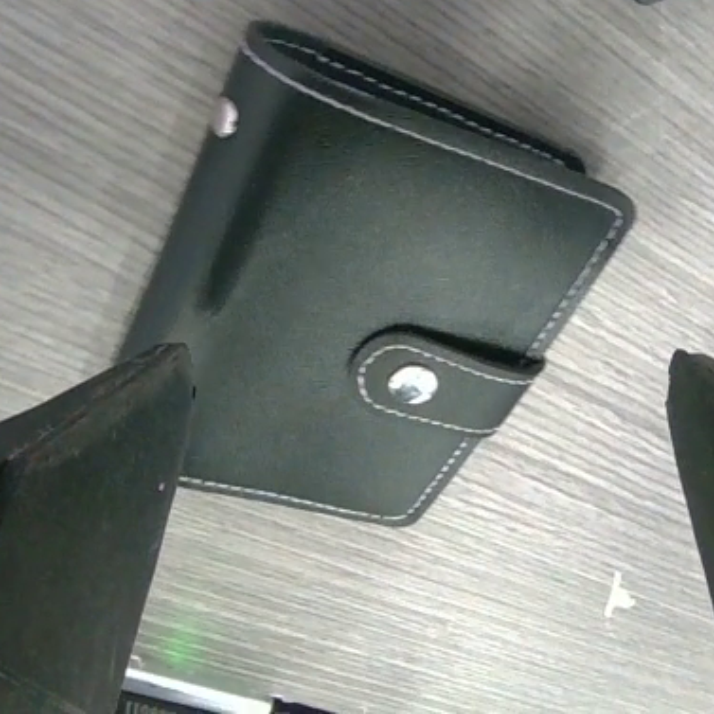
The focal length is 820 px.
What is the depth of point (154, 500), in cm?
13.0
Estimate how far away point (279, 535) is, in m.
0.225
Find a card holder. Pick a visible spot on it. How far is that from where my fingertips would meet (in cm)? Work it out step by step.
Where the fingertips would meet: at (423, 362), depth ≈ 14.9 cm
Card holder: at (392, 239), depth ≈ 15.2 cm
Ahead = object depth − fingertip depth = 15.2 − 14.9 = 0.3 cm
Right of the fingertips ≈ -0.6 cm
Down from the fingertips ≈ -2.2 cm
Distance = √(ahead² + right² + down²) = √(0.3² + (-0.6)² + (-2.2)²) = 2.3 cm
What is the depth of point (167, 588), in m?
0.235
